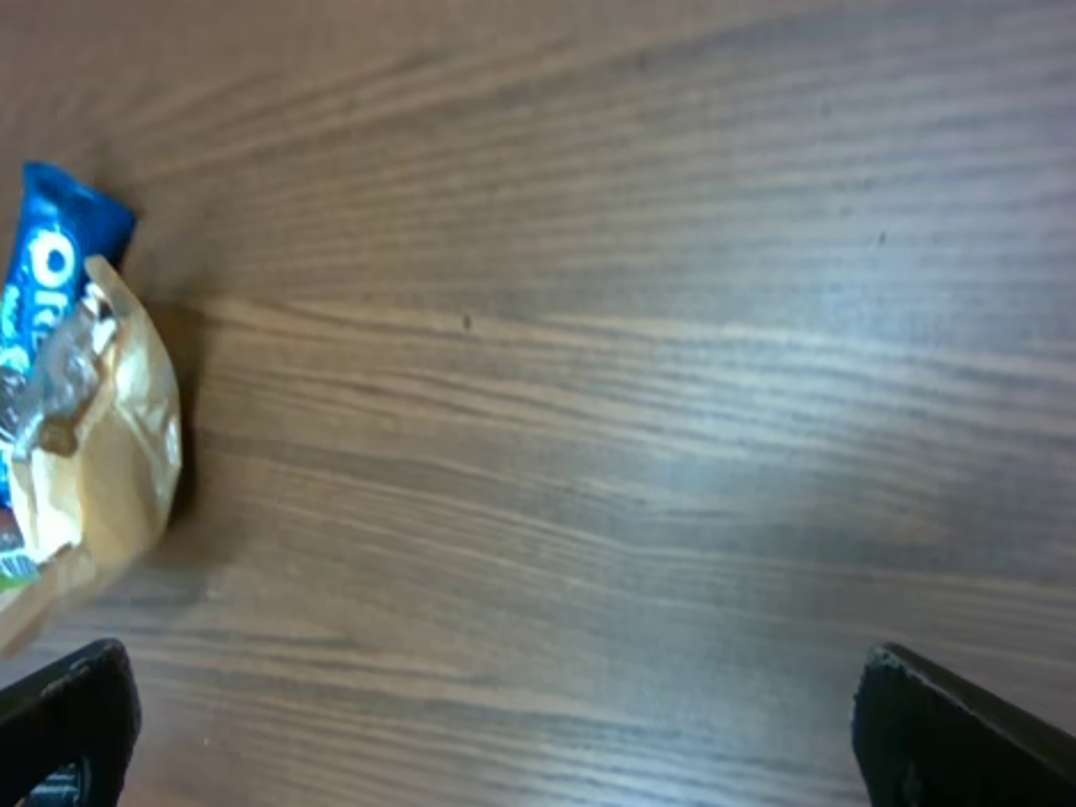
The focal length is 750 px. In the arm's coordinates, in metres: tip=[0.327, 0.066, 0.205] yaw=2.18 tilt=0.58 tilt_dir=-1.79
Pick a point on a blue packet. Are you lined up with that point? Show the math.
Blue packet: at (76, 228)
Spot straight below the gripper: (718, 493)
Gap right in the picture ~ -0.338 m
Gap up in the picture ~ 0.132 m
Picture right, in the arm's axes = (cos(yaw), sin(yaw)) = (cos(2.18), sin(2.18)) = (-0.572, 0.820)
Picture up, in the arm's axes = (-sin(yaw), cos(yaw)) = (-0.820, -0.572)
Move = gap right * picture right + gap up * picture up = -0.338 * (-0.572, 0.820) + 0.132 * (-0.820, -0.572) = (0.085, -0.353) m
Goal = tip + move = (0.327, 0.066) + (0.085, -0.353) = (0.412, -0.287) m
Length of the move = sqrt(0.085**2 + (-0.353)**2) = 0.363 m
Lined up (within 0.02 m)? 0.363 >= 0.02, so no
